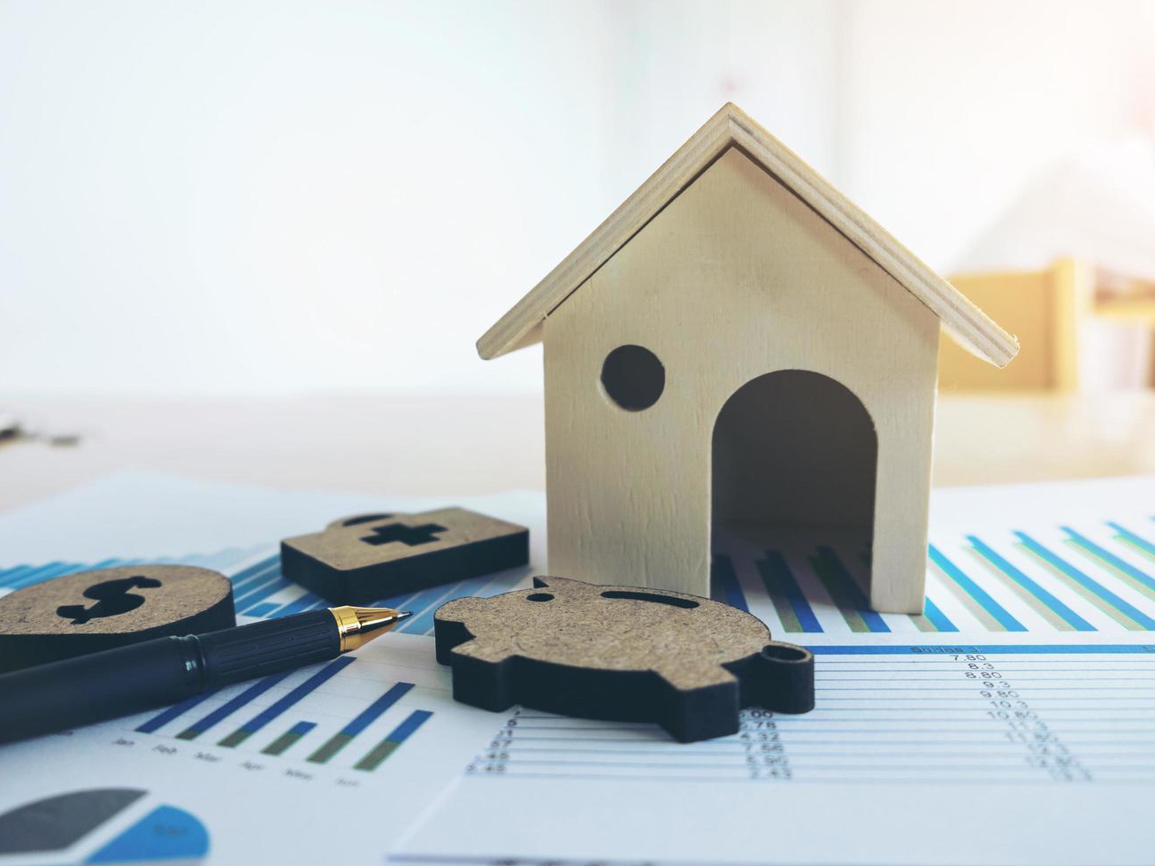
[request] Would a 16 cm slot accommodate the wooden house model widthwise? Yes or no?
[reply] Yes.
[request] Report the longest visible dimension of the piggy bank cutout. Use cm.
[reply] Around 6.4 cm long.
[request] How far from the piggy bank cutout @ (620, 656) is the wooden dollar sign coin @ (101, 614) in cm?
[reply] Estimated: 10.5 cm.
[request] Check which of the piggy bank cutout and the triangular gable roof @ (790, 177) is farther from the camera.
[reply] I'd go with the triangular gable roof.
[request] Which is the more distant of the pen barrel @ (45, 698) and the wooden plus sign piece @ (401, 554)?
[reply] The wooden plus sign piece sits farther back.
